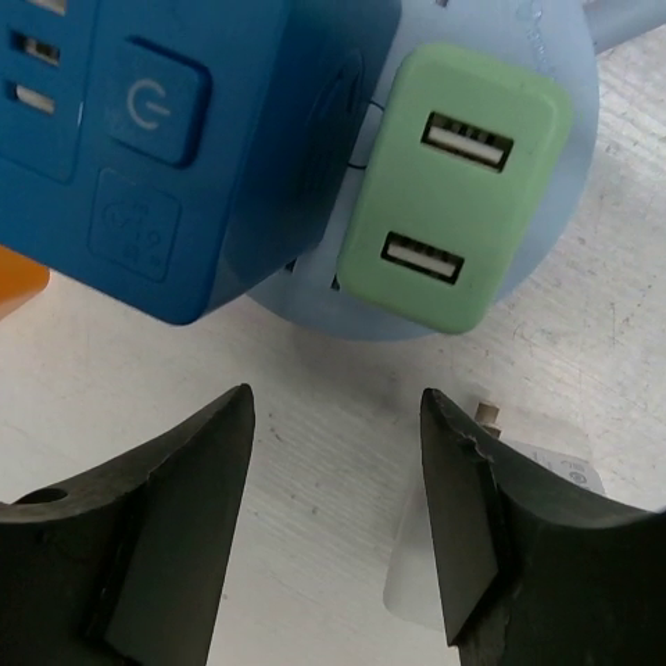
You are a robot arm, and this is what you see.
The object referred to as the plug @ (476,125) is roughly 3.9 cm long.
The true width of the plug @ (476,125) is 2.5 cm.
